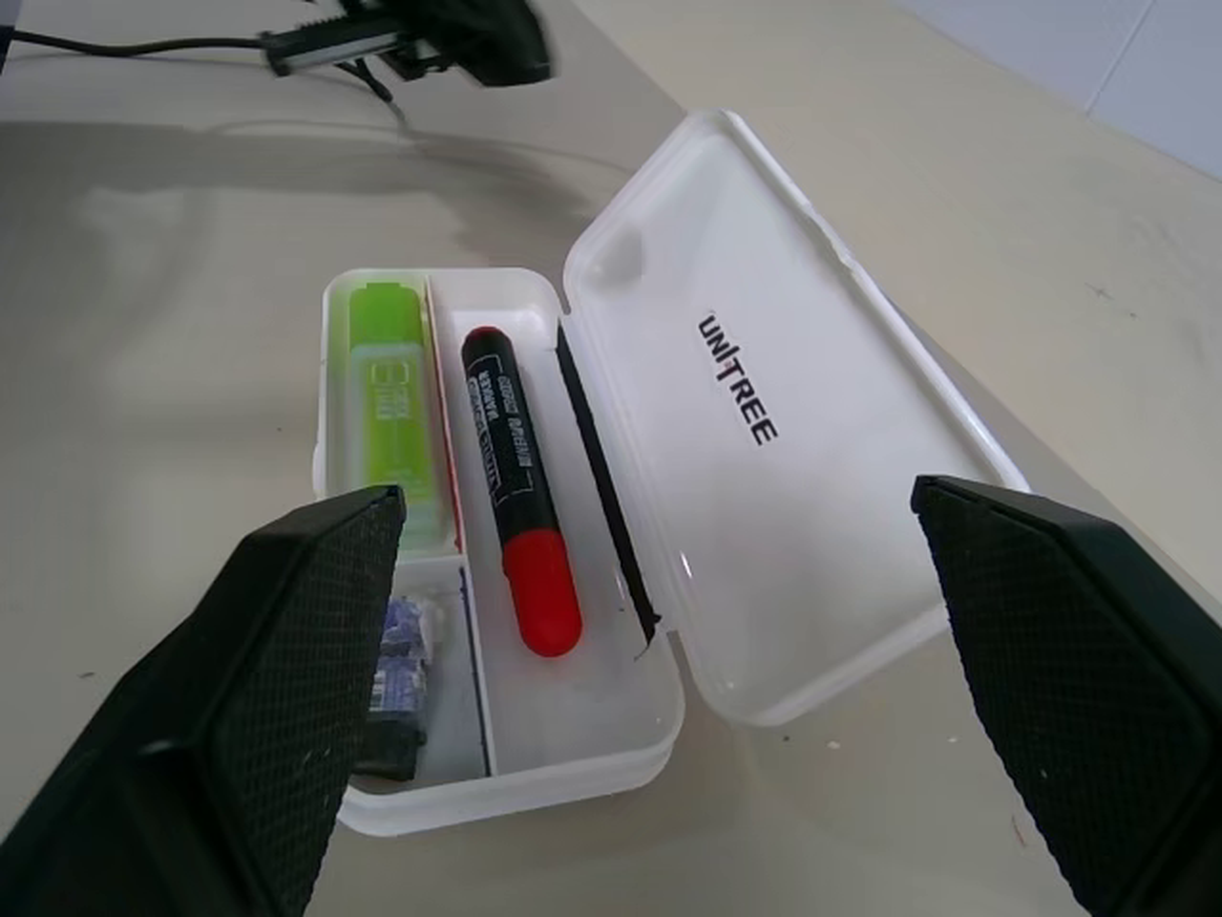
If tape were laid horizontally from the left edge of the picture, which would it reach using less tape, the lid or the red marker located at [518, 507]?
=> The red marker
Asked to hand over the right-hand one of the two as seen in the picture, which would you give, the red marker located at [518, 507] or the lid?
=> The lid
